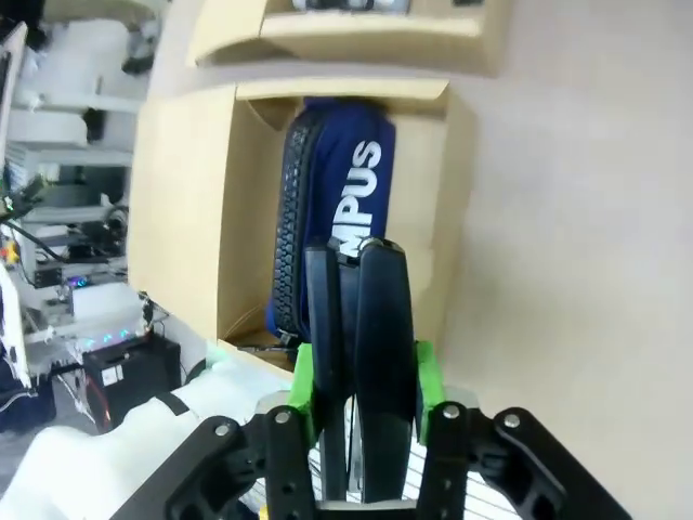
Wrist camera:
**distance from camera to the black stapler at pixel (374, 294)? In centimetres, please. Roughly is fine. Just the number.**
12

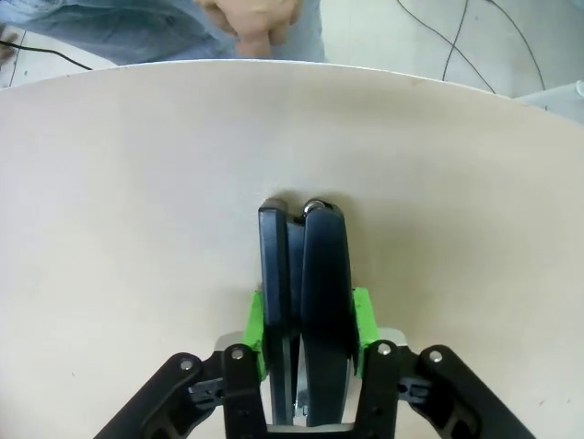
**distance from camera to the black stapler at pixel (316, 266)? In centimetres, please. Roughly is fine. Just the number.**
13

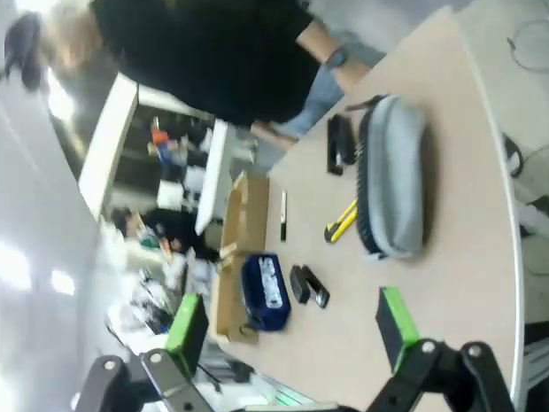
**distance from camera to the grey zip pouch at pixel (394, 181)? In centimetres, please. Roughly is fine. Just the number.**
36

